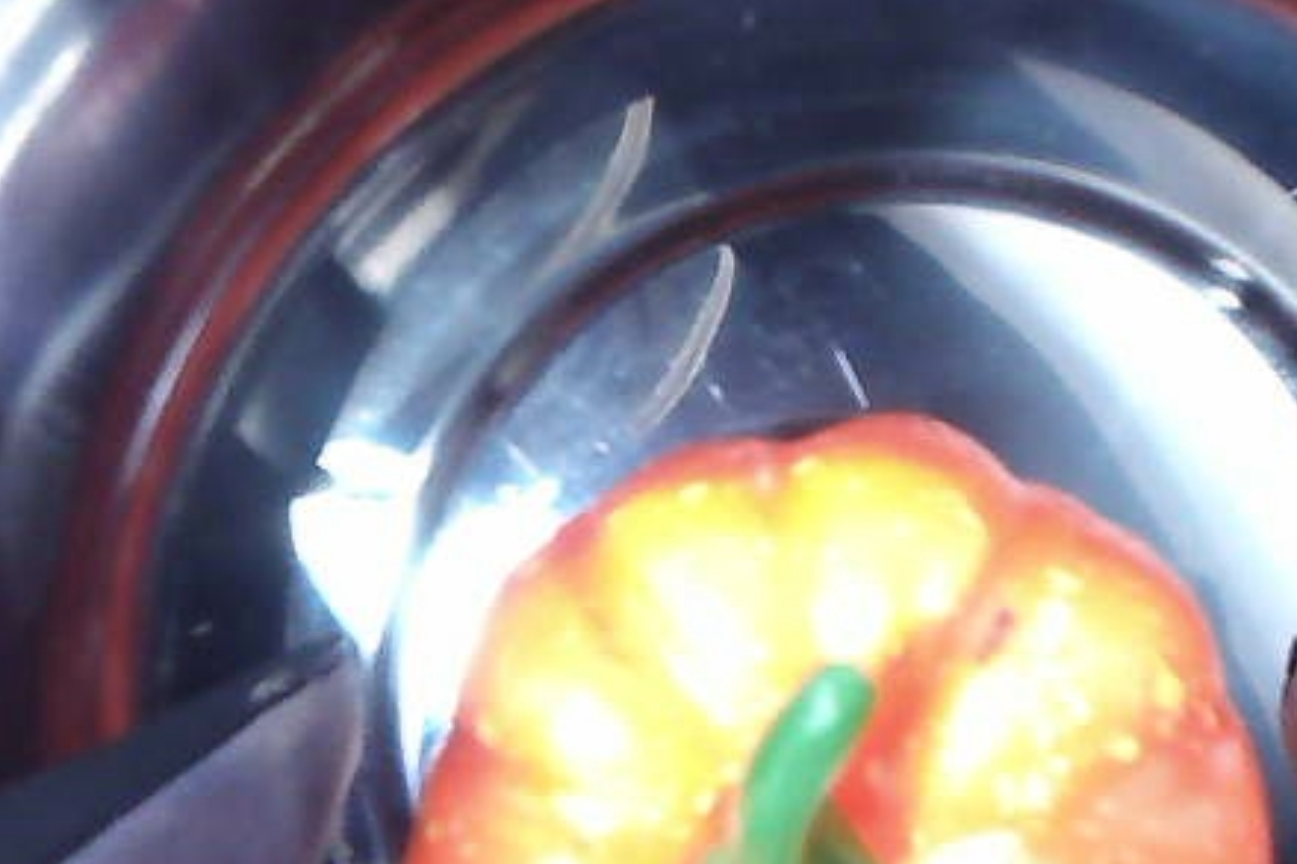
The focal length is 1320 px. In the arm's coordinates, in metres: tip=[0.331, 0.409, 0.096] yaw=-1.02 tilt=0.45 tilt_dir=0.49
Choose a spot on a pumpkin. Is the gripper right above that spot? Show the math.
Pumpkin: pixel (862, 803)
Where the gripper would land: (824, 671)
Offset right in the picture ≈ 0.002 m
Offset up in the picture ≈ -0.007 m
Picture right, in the arm's axes = (cos(yaw), sin(yaw)) = (cos(-1.02), sin(-1.02)) = (0.523, -0.852)
Picture up, in the arm's axes = (-sin(yaw), cos(yaw)) = (0.852, 0.523)
Move = offset right × picture right + offset up × picture up = 0.002 × (0.523, -0.852) + (-0.007) × (0.852, 0.523) = (-0.005, -0.005) m
New position = tip + move = (0.331, 0.409) + (-0.005, -0.005) = (0.326, 0.404) m
Distance to move = √((-0.005)² + (-0.005)²) = 0.007 m
Lined up (within 0.02 m)? 0.007 < 0.02, so yes
